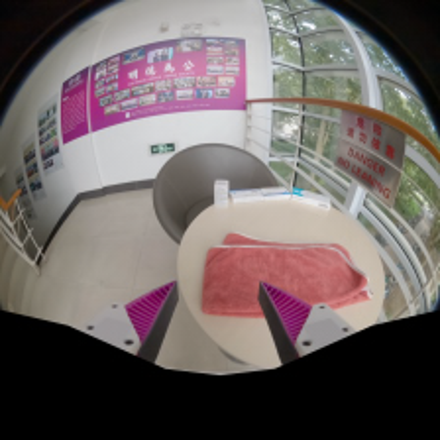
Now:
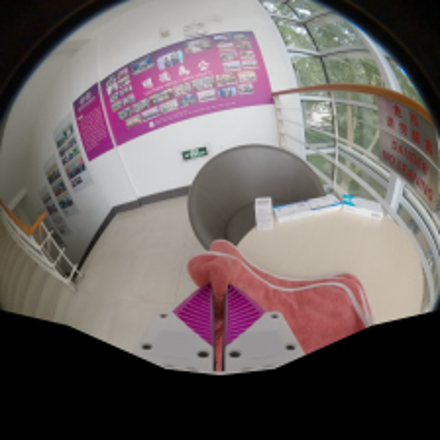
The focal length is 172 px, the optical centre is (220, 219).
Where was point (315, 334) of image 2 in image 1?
[264, 279]
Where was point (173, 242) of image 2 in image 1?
[133, 231]
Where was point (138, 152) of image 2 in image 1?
[110, 140]
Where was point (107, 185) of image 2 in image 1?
[75, 171]
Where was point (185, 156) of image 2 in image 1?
[153, 150]
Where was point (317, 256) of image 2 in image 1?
[264, 228]
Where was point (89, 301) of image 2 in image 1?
[52, 285]
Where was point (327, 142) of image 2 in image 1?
[292, 152]
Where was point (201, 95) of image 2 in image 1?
[179, 93]
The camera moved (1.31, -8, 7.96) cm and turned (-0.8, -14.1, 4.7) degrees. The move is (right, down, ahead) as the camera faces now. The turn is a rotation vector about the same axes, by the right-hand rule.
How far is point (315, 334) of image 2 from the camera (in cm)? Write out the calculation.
In image 1: (264, 279)
Lens distortion: too large to triangulate
Estimated depth ≈ 18.3 cm
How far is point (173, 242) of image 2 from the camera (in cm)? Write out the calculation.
In image 1: (133, 231)
Lens distortion: too large to triangulate
Estimated depth ≈ 169.3 cm
